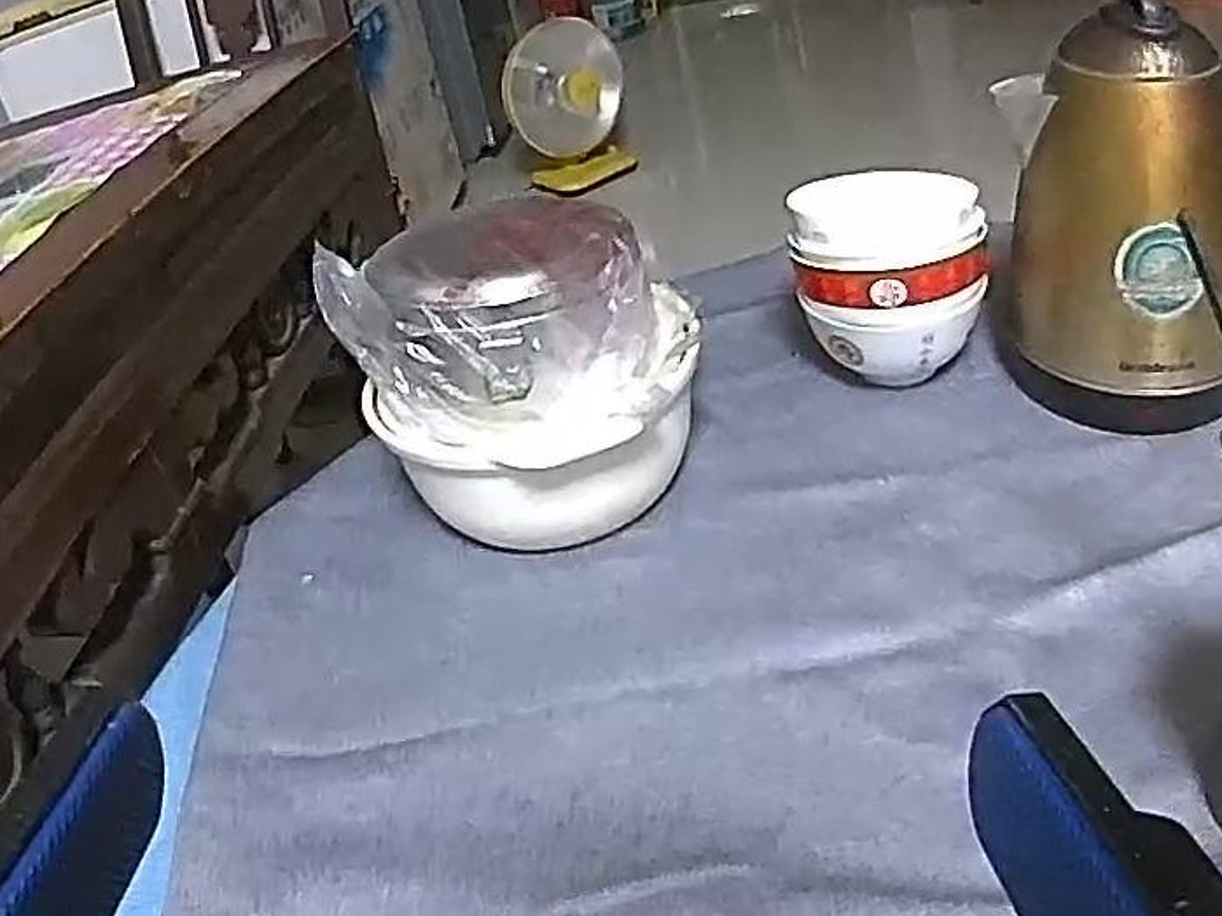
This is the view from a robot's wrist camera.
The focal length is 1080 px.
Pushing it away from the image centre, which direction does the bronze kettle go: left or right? Right.
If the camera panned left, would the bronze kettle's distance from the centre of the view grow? Yes.
